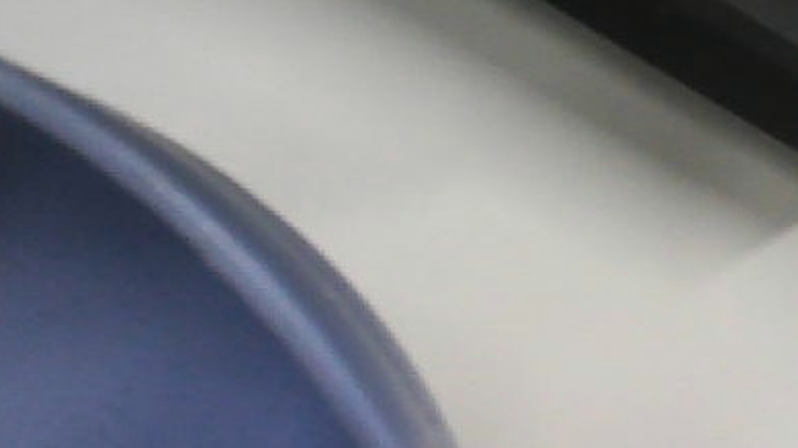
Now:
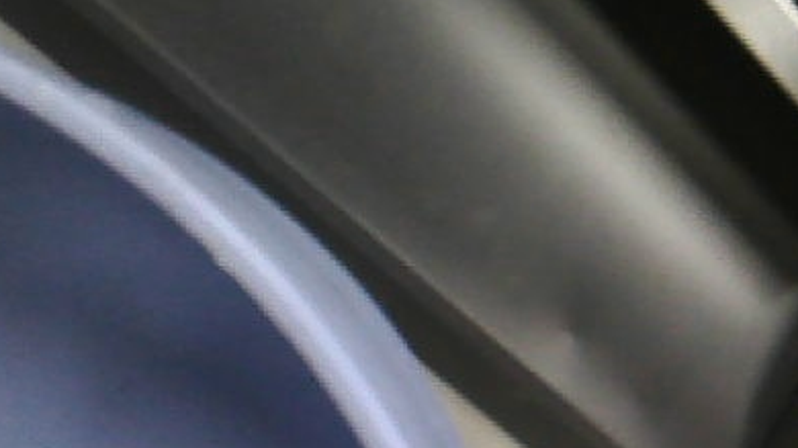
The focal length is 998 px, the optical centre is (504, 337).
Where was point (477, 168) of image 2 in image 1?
out of view
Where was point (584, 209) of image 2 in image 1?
out of view
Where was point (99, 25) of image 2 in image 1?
out of view
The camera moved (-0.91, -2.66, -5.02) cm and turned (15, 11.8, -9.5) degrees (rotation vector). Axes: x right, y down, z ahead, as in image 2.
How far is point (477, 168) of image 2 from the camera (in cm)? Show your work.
Same point in image 1: out of view, so can't triangulate
Estimated depth: about 29.9 cm
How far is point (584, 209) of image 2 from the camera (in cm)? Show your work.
Same point in image 1: out of view, so can't triangulate
Estimated depth: about 31.0 cm
